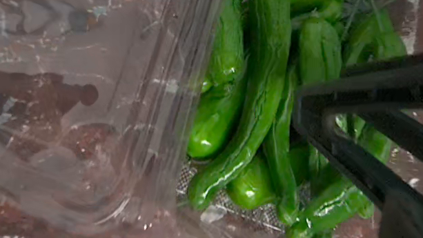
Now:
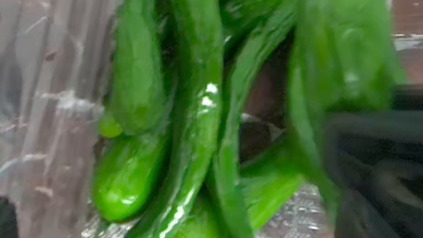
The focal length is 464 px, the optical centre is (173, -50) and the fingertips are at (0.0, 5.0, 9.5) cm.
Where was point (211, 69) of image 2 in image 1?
[279, 58]
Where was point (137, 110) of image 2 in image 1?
[225, 70]
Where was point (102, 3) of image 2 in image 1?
[197, 15]
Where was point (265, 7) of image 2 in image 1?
[325, 27]
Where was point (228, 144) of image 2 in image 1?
[284, 120]
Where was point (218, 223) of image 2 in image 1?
[269, 177]
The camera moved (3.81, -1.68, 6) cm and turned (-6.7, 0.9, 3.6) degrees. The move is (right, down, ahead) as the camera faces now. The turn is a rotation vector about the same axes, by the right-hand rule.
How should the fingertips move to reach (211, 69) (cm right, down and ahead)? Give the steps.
Match in image 1: (279, 58)
Lens distortion: small
Without the rotation = (279, 58) rotated by (6.7, -0.9, -3.6) degrees = (274, -5)
Disparity in y = -5 - 69 = -74 px
Pixels from centre = -5 - (-50) = 45 px
Depth = (focal length · move down - pixels from centre · move ahead) / disparity = (464 · (-1.68) - 45 · 6) / (-74) = (-779.52 - 270) / (-74) = -1049.52 / (-74) = 14.2 cm
Right of the camera ≈ 1.2 cm
Down from the camera ≈ 3.4 cm
From the fingertips = (right, down, depth) - fingertips = (1.2, 3.4, 14.2) - (0.0, 5.0, 9.5) = (1.2, -1.6, 4.7) cm
Would closing now pinch that exact spot? no
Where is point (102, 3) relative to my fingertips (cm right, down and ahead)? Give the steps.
Match in image 1: (197, 15)
Lens distortion: small
Without the rotation = (197, 15) rotated by (6.7, -0.9, -3.6) degrees = (192, -41)
Disparity in x = 192 - 102 = 90 px
Pixels from centre = 192 - 173 = 19 px
Depth = (focal length · move right - pixels from centre · move ahead) / disparity = (464 · 3.81 - 19 · 6) / 90 = (1767.84 - 114) / 90 = 1653.84 / 90 = 18.4 cm
Right of the camera = (x - centre x) · depth / focal length = (102 - 173) · 18.4 / 464 = -2.8 cm
Down from the camera = (y - centre y) · depth / focal length = (3 - (-50)) · 18.4 / 464 = 2.1 cm
From the fingertips = (right, down, depth) - fingertips = (-2.8, 2.1, 18.4) - (0.0, 5.0, 9.5) = (-2.8, -2.9, 8.9) cm
Would closing now pinch that exact spot? no
